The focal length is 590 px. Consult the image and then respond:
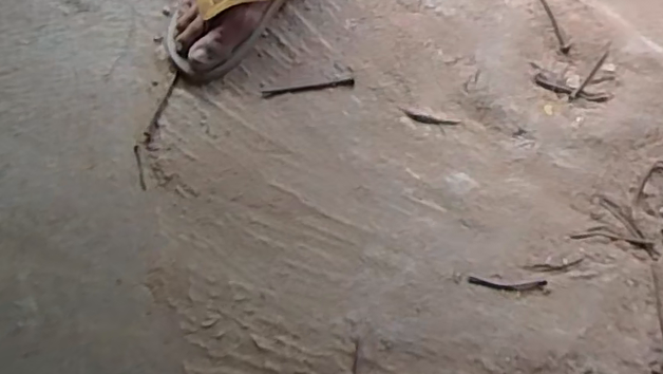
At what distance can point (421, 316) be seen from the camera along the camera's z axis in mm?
542

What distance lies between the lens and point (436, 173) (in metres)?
0.596

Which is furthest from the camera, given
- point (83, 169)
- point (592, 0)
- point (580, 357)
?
point (592, 0)

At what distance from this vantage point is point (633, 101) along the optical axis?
0.603 meters

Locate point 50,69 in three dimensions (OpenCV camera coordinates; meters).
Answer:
(-0.304, -0.127, 0.637)

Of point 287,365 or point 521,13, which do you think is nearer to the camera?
point 287,365

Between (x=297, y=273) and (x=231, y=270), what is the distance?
0.062 m

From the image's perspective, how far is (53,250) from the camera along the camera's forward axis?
22.18 inches

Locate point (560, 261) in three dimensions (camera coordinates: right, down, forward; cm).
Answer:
(21.6, 7.0, 55.7)

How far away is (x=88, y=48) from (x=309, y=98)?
0.255 metres

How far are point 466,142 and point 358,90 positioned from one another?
0.126 metres

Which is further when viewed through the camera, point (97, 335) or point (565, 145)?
point (565, 145)

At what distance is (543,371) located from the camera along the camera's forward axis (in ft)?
1.713

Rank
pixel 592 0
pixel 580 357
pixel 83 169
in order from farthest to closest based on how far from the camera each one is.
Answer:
1. pixel 592 0
2. pixel 83 169
3. pixel 580 357

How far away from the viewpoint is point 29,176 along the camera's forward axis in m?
0.588

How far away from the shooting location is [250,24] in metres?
0.614

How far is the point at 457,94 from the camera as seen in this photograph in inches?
24.72

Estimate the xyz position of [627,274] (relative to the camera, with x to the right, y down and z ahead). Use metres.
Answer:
(0.276, 0.081, 0.551)

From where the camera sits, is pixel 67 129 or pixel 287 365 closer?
pixel 287 365

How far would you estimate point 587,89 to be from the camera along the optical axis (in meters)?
0.618

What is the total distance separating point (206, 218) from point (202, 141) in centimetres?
8.2

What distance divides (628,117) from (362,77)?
10.81 inches

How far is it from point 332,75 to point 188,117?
0.519 feet
